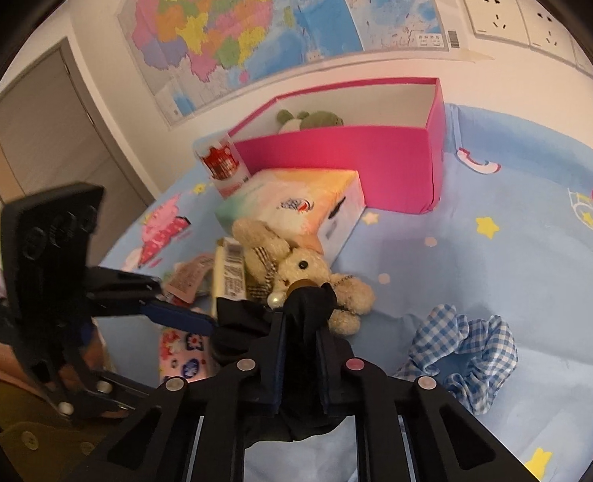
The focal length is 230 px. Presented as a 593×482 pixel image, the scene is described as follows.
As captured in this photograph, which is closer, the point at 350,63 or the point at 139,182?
the point at 350,63

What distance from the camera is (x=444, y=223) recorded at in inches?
7.39

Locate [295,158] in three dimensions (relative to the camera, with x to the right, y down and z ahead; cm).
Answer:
(-0.1, -8.7, 23.7)

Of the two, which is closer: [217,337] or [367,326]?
[217,337]

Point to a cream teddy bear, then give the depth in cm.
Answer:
[295, 270], 16.2 cm

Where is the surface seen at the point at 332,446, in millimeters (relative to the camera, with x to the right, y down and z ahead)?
(21, 123, 99)

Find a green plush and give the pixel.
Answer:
[314, 119]

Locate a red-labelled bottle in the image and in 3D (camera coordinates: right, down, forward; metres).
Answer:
(223, 163), at (-0.080, -0.086, 0.240)

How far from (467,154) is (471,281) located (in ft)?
0.696

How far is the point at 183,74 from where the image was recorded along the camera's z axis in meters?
0.488

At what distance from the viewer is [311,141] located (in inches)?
8.20

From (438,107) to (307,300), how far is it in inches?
8.79

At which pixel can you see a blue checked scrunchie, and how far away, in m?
[463, 346], 0.102 m

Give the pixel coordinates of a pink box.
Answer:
(337, 152)

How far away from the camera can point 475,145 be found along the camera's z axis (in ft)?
0.799

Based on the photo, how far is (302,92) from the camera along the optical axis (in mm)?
341

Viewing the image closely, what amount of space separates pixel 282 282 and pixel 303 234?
1.50 inches

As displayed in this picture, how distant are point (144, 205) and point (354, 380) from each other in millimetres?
1663

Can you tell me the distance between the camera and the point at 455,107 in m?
0.235

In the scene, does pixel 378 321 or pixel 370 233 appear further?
pixel 370 233

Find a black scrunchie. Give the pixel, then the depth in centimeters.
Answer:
(311, 300), 11.0 centimeters

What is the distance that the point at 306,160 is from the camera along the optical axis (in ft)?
0.758

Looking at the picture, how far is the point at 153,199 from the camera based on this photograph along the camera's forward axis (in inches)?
54.05
